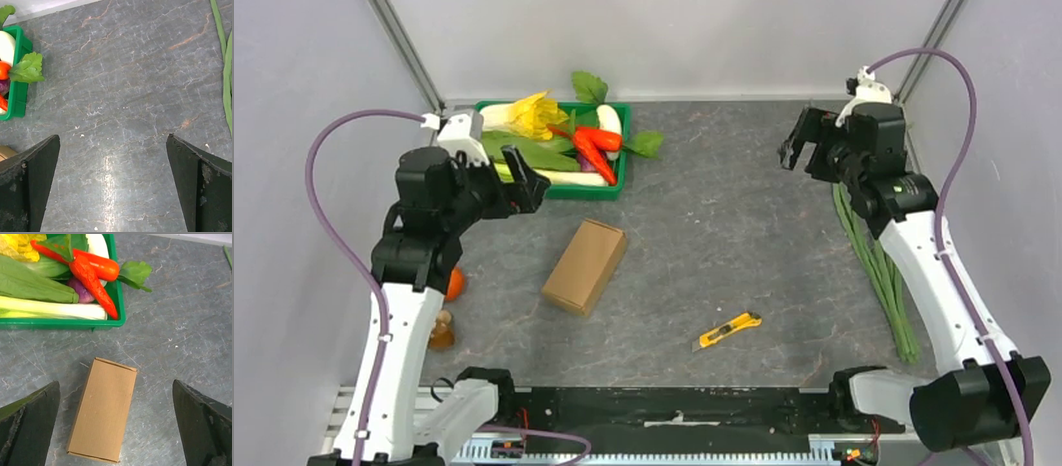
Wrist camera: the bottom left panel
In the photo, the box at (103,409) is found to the left of the gripper.
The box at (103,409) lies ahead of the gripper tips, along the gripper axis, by 3.7 inches.
